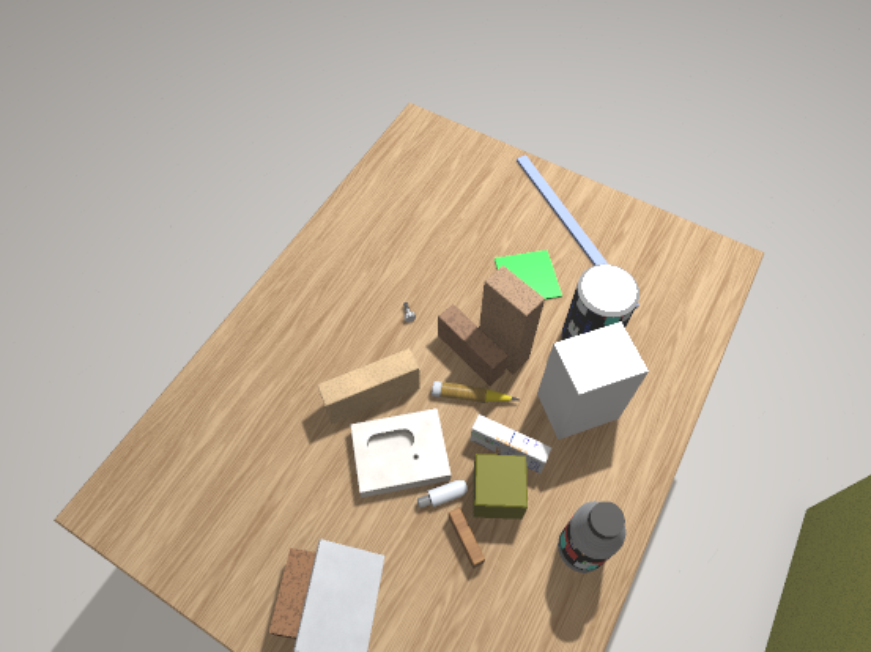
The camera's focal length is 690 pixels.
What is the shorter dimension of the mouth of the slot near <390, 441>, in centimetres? ~2.4 centimetres.
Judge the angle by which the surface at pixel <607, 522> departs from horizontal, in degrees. ~0°.
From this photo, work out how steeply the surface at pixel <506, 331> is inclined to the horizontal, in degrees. ~90°.
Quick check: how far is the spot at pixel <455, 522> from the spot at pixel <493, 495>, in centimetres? ~5.1 centimetres.
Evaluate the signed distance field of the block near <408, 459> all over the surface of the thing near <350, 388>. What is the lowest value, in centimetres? ~1.6 centimetres.
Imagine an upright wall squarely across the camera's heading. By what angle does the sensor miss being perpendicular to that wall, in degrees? ~28°.
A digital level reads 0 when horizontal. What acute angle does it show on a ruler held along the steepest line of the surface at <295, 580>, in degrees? ~0°.
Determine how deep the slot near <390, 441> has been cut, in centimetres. ~1.2 centimetres.
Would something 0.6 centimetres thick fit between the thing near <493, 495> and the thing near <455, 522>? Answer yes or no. Yes.
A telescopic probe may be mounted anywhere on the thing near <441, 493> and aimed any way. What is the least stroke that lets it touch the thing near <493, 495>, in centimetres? ~0.6 centimetres.
